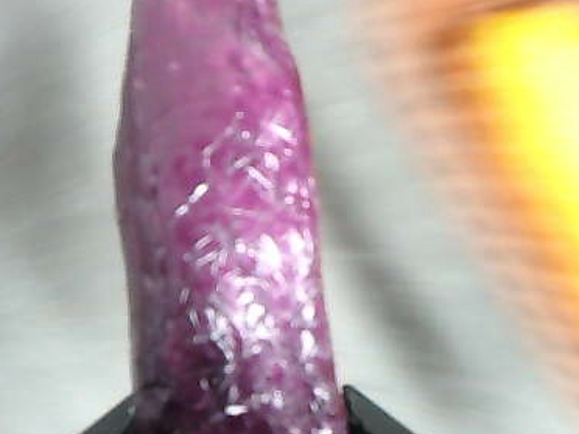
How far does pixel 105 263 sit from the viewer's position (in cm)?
33.6

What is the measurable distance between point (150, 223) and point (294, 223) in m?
0.020

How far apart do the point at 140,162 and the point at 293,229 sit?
2.4 cm

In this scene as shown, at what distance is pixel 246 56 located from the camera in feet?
0.344

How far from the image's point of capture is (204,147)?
0.099 metres

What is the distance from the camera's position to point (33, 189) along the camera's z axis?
0.336 metres

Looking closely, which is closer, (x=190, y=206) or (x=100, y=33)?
(x=190, y=206)

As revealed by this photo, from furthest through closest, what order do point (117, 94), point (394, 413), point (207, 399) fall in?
point (117, 94) → point (394, 413) → point (207, 399)

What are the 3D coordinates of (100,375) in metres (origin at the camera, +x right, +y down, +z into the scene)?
(-0.087, 0.073, 0.318)

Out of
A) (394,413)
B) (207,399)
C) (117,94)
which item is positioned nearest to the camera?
(207,399)

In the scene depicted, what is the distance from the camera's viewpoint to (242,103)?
0.101 meters

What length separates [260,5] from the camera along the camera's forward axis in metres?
0.113

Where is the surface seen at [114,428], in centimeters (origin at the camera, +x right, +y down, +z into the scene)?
(-2.6, 3.1, 10.2)

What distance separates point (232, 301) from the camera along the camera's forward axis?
9.3 cm

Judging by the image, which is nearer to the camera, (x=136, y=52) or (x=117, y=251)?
(x=136, y=52)

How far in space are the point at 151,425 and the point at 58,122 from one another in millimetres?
286

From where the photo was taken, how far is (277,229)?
98 mm

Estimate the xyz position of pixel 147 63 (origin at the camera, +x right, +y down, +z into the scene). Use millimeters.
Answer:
(-21, -23, 106)

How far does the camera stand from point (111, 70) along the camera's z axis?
37.3 cm

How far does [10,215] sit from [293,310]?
0.268m
